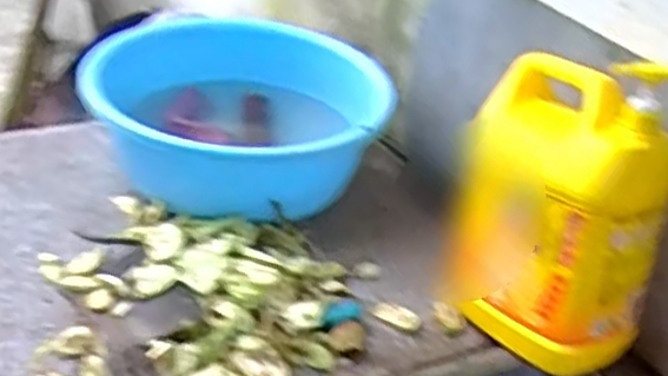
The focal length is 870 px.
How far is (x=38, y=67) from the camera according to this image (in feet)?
8.826

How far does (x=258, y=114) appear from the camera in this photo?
1280 mm

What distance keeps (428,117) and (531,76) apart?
1.165 feet

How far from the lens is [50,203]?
1.106m

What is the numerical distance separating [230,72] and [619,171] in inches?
24.18

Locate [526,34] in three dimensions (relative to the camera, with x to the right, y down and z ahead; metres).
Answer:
(0.236, -0.188, 1.067)

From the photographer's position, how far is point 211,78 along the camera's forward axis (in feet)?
3.919

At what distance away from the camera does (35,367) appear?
846mm

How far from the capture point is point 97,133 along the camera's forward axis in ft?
4.077

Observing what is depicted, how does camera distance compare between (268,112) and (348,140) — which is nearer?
(348,140)

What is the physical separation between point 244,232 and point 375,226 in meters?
0.237

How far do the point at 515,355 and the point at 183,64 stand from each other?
579 mm

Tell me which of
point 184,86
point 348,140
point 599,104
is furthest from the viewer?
point 184,86

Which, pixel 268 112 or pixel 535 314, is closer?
pixel 535 314

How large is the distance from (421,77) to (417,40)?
0.051 metres

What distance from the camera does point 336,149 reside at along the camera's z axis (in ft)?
3.334

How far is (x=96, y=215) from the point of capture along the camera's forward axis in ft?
3.431

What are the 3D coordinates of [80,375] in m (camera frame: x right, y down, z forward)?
(-0.244, 0.181, 0.836)

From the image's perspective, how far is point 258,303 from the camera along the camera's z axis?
35.70 inches

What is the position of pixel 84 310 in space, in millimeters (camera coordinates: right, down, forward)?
(-259, 127, 899)

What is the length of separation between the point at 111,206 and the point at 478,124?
462mm

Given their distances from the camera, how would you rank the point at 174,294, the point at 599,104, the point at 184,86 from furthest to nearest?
1. the point at 184,86
2. the point at 174,294
3. the point at 599,104
